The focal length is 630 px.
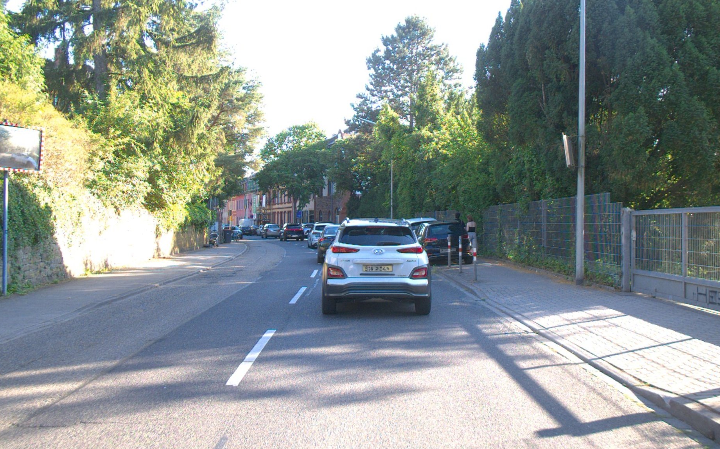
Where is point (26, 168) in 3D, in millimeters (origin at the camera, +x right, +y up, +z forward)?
(-6898, 1114, 13204)

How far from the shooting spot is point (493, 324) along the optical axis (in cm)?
944

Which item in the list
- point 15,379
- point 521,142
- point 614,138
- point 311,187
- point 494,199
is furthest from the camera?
point 311,187

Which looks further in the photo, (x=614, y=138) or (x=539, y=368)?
(x=614, y=138)

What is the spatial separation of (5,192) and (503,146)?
1596 cm

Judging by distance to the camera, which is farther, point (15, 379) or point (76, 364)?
point (76, 364)

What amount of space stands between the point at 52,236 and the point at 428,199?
23.2 metres

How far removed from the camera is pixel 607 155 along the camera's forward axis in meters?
14.3

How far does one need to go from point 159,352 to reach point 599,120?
13939mm

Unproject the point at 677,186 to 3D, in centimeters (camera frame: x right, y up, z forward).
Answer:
(817, 94, 1609)

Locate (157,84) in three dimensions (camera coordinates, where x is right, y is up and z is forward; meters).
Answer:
(-7.44, 4.90, 23.26)

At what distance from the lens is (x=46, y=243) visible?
15.6 metres

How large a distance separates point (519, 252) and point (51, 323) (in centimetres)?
1380

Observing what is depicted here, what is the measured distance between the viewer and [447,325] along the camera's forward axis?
373 inches

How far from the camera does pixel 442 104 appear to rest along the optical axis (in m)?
46.9

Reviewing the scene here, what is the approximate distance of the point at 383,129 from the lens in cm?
4154

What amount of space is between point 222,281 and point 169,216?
467 inches

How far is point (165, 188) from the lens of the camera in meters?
23.5

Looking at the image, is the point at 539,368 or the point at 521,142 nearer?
the point at 539,368

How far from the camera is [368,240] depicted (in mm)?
9809

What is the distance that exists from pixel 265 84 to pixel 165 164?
27731 millimetres

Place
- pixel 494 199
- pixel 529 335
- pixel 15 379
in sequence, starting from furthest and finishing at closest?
1. pixel 494 199
2. pixel 529 335
3. pixel 15 379

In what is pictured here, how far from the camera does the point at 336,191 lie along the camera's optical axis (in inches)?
2548
